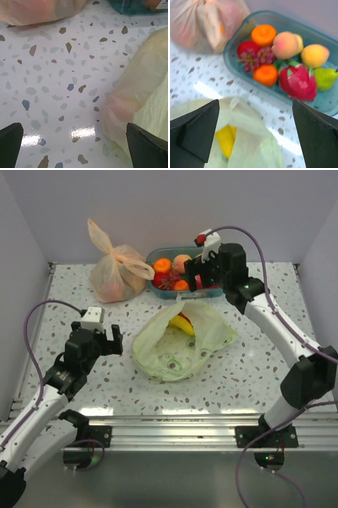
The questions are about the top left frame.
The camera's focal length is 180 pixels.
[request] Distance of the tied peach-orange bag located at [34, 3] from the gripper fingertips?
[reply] Approx. 26.2 centimetres
